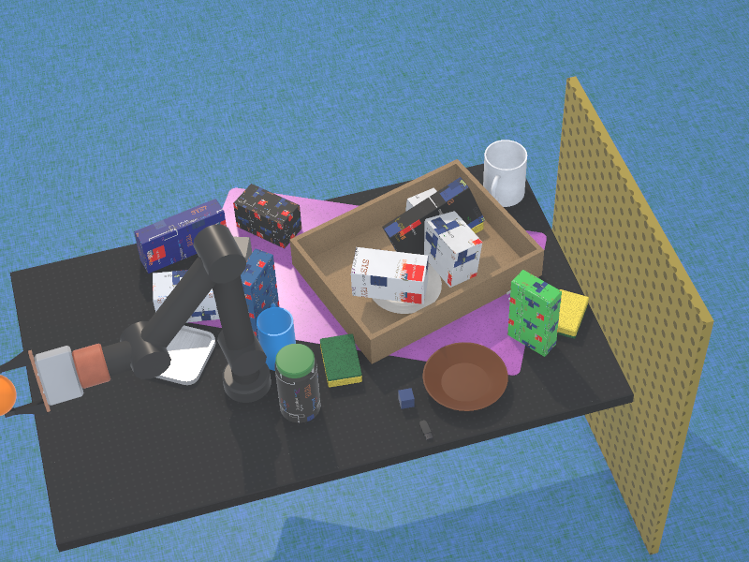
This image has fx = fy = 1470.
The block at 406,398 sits 2.71 m from the camera.
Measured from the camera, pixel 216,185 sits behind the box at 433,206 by 1.15 m.
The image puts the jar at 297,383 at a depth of 2.61 m.
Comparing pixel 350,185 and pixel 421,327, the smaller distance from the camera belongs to pixel 421,327.
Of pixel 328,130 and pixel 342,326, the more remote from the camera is pixel 328,130.
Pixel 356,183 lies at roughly 3.98 m from the camera.
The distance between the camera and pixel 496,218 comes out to 2.97 m.
